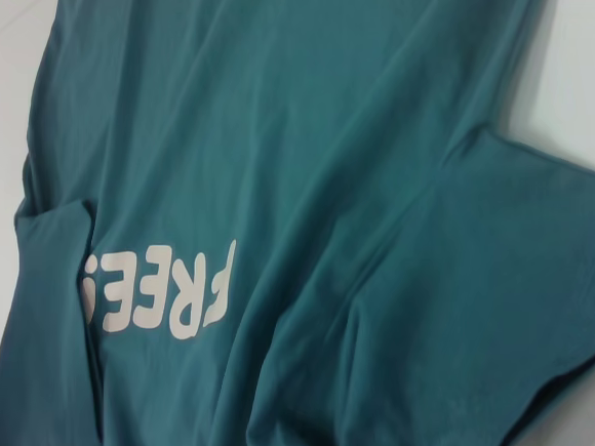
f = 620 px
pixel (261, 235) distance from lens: 328 millimeters.
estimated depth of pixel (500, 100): 252 millimeters.
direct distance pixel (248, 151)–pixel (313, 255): 90 millimeters.
